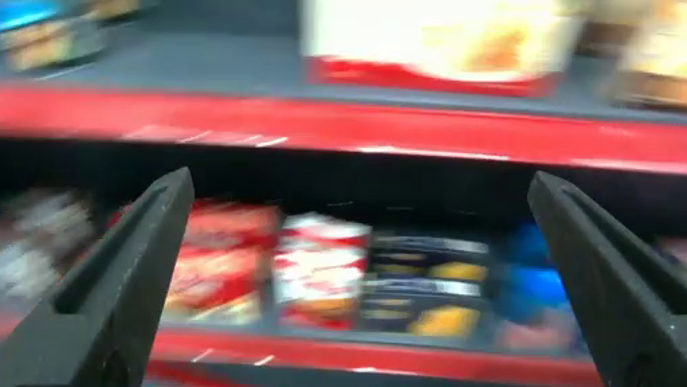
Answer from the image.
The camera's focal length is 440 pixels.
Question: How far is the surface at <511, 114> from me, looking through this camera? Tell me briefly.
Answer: From the lens, the surface at <511, 114> is about 38.6 cm away.

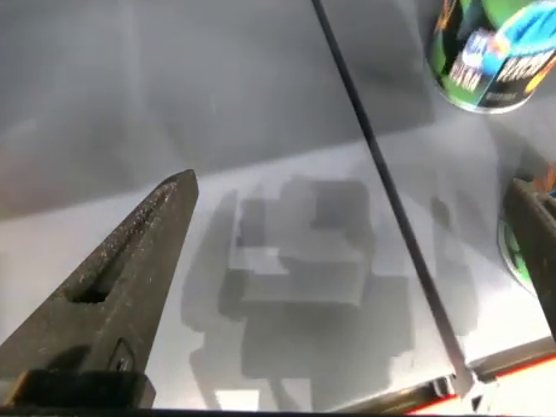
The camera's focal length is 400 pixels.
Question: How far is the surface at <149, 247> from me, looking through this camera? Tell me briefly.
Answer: From the lens, the surface at <149, 247> is about 9.8 cm away.

